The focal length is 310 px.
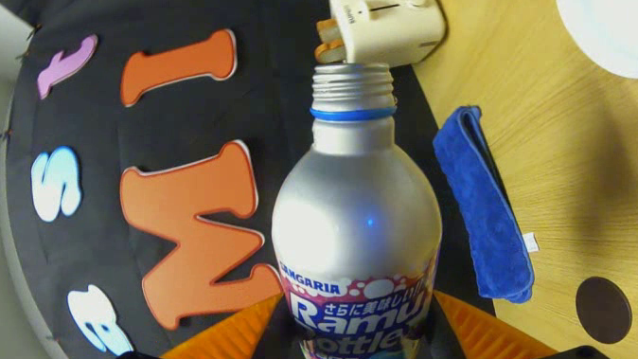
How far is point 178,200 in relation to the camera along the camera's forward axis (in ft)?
1.715

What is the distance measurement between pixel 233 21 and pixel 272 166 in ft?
1.057

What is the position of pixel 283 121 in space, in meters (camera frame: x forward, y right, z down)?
(0.532, -0.065, -0.117)

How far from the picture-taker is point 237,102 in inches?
20.77

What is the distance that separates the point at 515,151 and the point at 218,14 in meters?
0.558

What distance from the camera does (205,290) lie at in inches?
19.31

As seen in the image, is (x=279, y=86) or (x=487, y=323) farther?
(x=279, y=86)

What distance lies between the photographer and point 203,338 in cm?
9.7

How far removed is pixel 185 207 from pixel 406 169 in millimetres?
511

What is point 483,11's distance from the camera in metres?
0.237

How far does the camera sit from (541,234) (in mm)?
232

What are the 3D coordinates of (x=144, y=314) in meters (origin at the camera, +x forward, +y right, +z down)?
(0.493, -0.371, 0.312)

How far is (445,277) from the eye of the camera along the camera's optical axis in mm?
469

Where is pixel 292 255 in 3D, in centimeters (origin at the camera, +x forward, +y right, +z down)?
(9.5, -0.9, 2.8)

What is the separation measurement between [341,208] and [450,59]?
380mm

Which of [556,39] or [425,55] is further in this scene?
[425,55]

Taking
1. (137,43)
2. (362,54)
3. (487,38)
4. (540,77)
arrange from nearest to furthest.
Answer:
(540,77), (487,38), (362,54), (137,43)

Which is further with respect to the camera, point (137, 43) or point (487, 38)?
point (137, 43)

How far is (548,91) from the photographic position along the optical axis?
189 mm

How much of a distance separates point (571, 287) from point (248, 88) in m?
0.571

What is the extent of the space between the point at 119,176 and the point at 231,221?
0.290 meters

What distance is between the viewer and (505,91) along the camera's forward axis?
0.257 meters

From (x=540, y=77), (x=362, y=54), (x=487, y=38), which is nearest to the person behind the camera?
(x=540, y=77)
